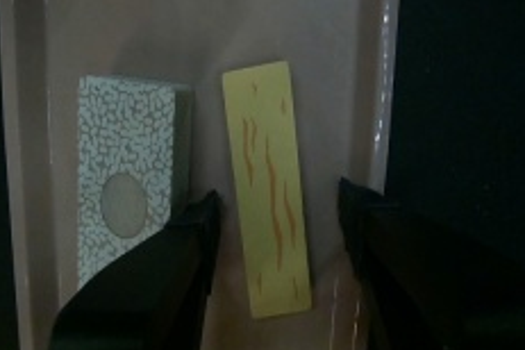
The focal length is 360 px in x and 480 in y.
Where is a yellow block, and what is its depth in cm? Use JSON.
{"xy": [267, 180], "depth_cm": 13.9}
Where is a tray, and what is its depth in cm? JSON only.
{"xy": [314, 10], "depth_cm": 14.0}
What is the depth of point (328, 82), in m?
0.142
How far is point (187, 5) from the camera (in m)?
0.142
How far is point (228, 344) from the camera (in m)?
0.155
